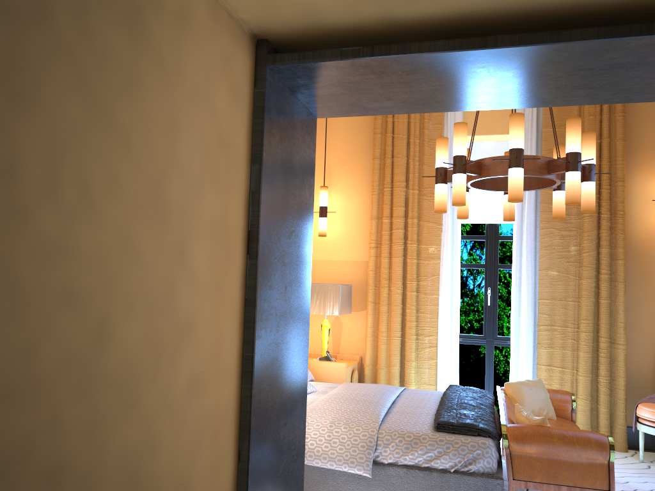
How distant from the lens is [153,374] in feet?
4.32

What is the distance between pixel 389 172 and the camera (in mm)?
5831

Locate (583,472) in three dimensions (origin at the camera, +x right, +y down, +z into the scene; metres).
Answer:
(1.48, 1.25, 3.28)

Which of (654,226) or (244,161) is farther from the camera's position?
(654,226)

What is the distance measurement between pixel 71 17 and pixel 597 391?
542 centimetres

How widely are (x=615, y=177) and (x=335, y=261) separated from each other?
2.85 m

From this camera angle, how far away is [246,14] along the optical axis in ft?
5.53

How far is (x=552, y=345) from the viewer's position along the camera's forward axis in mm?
5387

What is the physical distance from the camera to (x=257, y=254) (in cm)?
181

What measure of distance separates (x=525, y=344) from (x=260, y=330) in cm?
419

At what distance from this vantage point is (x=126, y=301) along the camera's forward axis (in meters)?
1.22

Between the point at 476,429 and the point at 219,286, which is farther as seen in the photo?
the point at 476,429

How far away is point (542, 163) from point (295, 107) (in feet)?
6.85

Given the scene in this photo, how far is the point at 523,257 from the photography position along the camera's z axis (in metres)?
5.53

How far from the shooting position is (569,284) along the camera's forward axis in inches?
212

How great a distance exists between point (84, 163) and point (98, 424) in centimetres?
51

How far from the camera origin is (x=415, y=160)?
5.77m

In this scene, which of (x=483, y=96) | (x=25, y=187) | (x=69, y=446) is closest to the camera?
(x=25, y=187)

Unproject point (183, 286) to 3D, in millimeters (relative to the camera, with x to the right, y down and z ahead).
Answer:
(-366, 73, 1444)

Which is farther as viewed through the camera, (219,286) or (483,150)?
(483,150)

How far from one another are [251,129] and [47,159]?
0.91 meters

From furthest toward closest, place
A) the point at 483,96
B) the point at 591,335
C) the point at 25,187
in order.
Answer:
the point at 591,335
the point at 483,96
the point at 25,187

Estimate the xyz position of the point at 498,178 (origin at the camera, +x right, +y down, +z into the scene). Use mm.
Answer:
(1258, -584, 4170)
